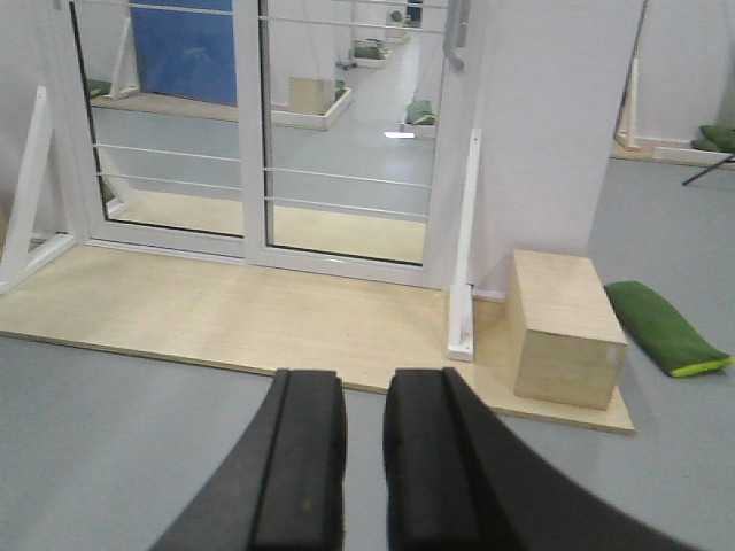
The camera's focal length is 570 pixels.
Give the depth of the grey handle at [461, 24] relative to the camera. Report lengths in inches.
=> 64.0 inches
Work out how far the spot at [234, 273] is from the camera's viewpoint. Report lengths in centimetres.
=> 200.8 centimetres
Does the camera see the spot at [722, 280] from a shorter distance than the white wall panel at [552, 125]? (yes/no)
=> no
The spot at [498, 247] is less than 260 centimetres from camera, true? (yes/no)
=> yes
